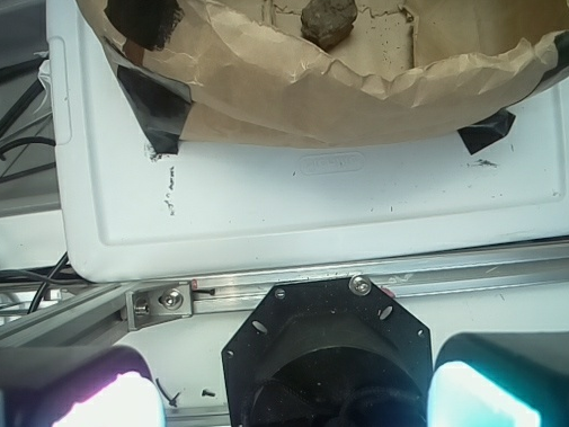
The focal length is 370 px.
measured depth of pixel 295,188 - 11.4 inches
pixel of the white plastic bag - not in frame
